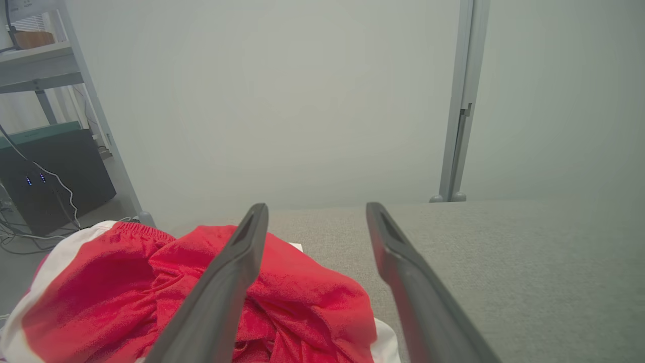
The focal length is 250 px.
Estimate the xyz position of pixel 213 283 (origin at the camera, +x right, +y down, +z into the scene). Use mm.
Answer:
(-29, 29, 66)

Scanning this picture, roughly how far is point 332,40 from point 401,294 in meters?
0.625

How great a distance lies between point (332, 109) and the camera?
2.136 ft

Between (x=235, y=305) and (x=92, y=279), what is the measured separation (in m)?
0.184

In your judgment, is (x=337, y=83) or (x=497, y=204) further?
(x=337, y=83)

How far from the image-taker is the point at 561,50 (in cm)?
57.9

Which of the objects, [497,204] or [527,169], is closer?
[497,204]

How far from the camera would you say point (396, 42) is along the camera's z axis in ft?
1.925

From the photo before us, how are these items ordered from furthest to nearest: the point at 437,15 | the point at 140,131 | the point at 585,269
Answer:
the point at 140,131 > the point at 437,15 > the point at 585,269

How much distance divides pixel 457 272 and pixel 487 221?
0.476ft

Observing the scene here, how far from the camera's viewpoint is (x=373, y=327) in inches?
7.02

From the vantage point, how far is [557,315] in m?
0.218

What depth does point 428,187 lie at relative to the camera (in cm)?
74.0

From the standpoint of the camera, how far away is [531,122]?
0.656 meters

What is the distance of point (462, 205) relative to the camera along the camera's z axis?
1.432ft

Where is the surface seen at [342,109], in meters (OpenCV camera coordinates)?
(0.054, -0.175, 0.651)

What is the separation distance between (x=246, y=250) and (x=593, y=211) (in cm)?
55.1

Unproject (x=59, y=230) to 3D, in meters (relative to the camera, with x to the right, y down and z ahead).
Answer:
(-1.069, 0.219, 0.961)

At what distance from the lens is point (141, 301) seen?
0.610 feet

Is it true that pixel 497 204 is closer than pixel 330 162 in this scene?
Yes

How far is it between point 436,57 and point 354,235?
0.500 m

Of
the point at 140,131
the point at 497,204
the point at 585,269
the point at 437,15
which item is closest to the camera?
the point at 585,269

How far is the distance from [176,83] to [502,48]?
0.815 meters
